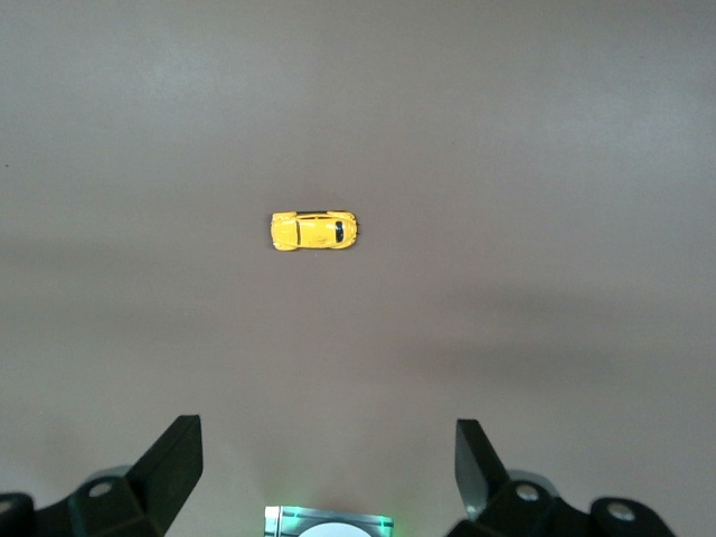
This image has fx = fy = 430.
jaw tip to the yellow beetle car distance ... 37 cm.
